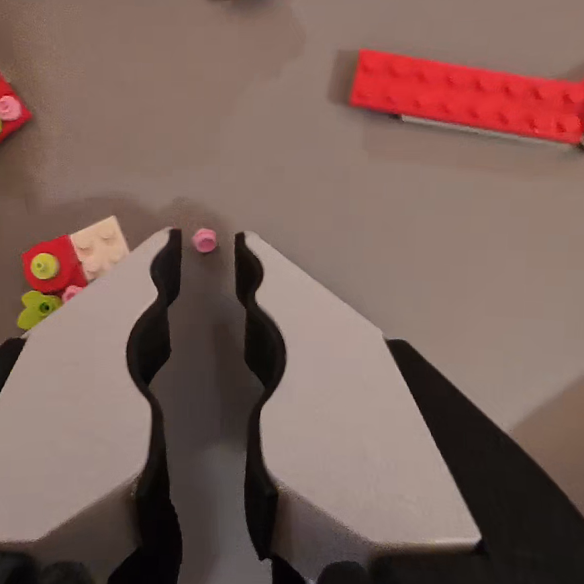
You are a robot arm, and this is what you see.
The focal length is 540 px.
the depth at the spot at 15,282?
1) 80.6 cm 2) 47.6 cm 3) 28.1 cm 4) 16.6 cm
4

depth of the loose pink stud at pixel 204,241
1) 16.5 cm 2) 36.2 cm
1

quick q: the grey table at pixel 262,127 under 10 cm from the cam?
1) No 2) Yes
1

How far back from the lens is the spot at 366,68?
1) 15.9 cm 2) 7.9 cm
1

What's the as-the-crow-flies distance from the spot at 15,282 to the loose pink stud at pixel 204,241?
1) 27.3 cm 2) 6.5 cm 3) 13.3 cm
2

